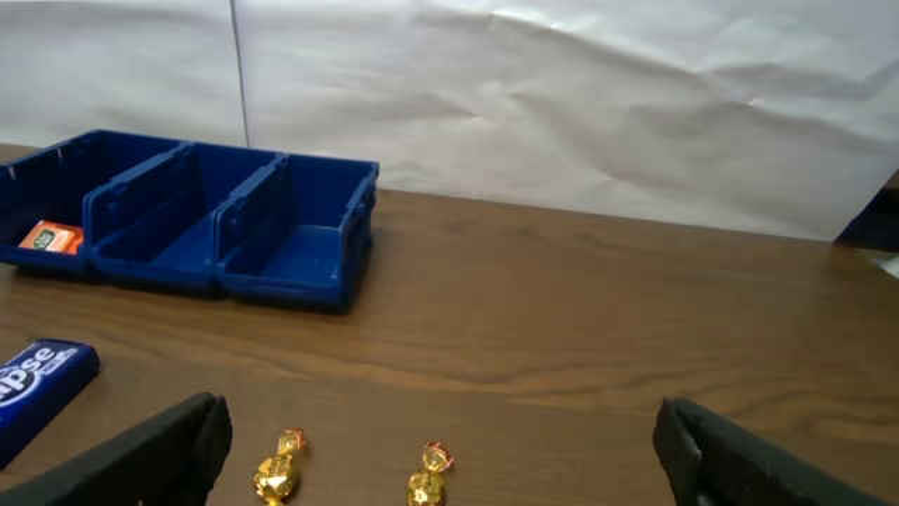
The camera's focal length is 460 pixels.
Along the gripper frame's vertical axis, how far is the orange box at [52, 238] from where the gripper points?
Shift 9.5cm down.
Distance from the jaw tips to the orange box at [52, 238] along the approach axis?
About 26.9cm, forward only.
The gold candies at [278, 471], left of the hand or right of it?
Confirmed: left.
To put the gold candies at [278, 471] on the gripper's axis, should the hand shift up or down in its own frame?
It's down.
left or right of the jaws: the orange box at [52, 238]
Left, that's it.
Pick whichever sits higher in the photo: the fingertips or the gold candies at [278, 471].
The fingertips are higher in the photo.
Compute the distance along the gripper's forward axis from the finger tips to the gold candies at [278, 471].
It's 8.8cm.
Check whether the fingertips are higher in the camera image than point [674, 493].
Yes.
